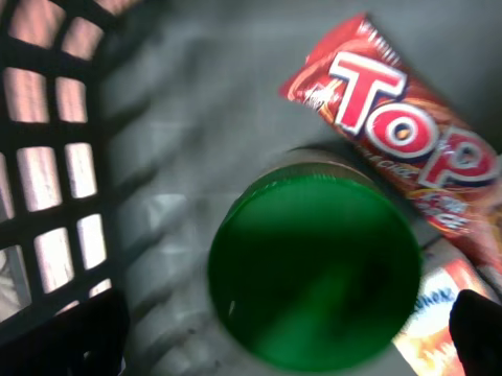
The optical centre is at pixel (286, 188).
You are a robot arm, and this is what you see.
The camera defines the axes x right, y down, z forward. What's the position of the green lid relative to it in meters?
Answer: [0.008, 0.021, 0.097]
